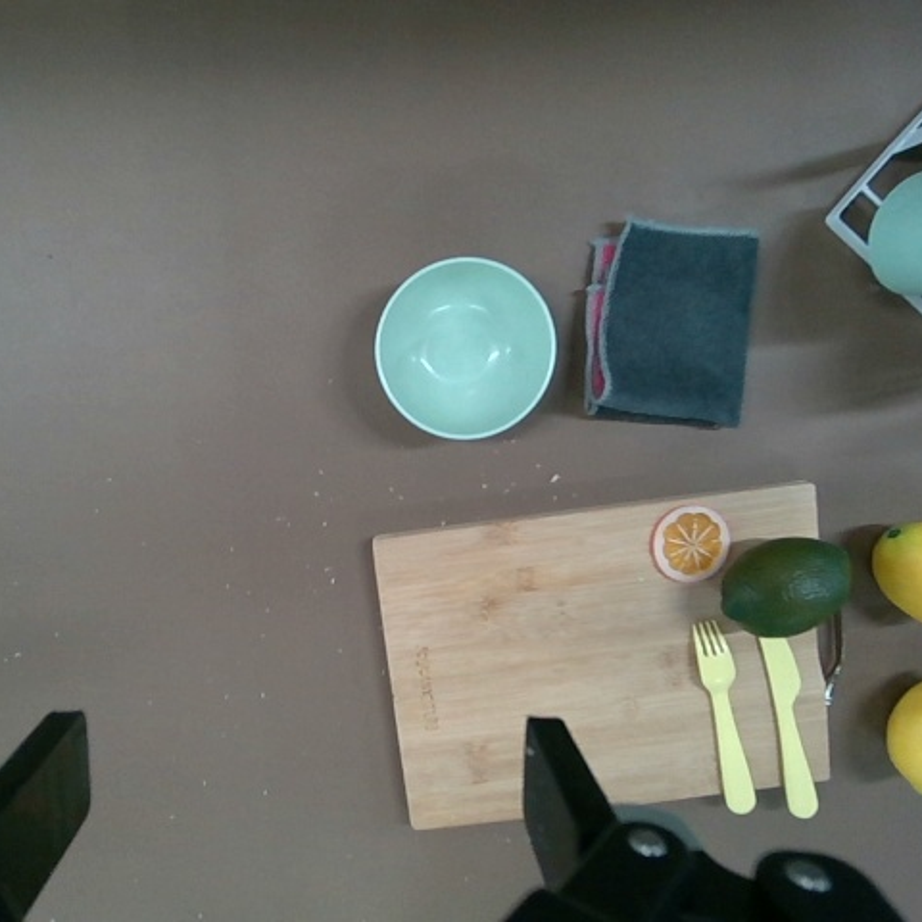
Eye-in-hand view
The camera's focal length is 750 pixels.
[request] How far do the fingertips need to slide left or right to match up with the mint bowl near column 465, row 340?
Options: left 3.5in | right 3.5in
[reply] right 3.5in
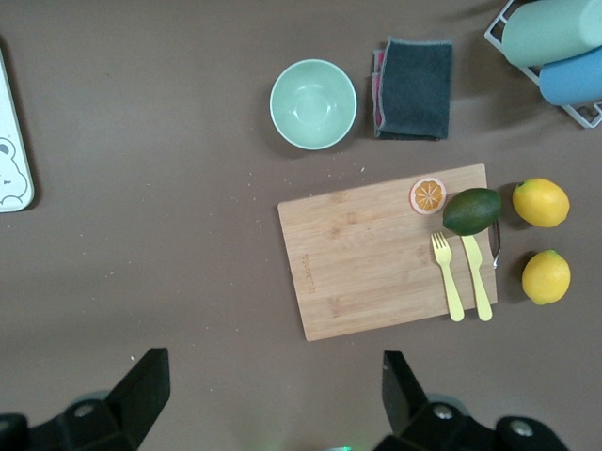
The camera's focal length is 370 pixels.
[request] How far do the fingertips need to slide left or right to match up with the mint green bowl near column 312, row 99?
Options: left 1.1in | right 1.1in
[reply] right 1.1in
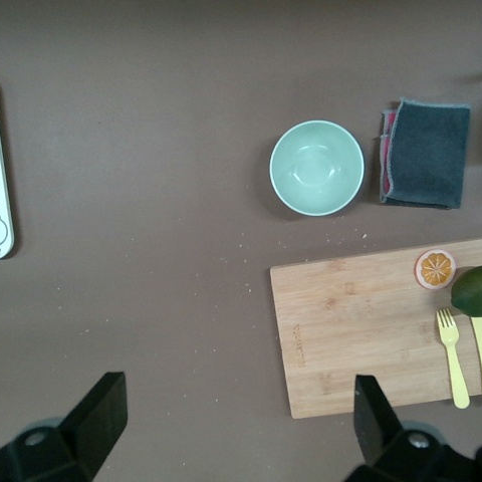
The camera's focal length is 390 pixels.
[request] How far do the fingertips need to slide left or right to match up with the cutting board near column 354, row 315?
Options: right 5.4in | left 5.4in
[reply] right 5.4in
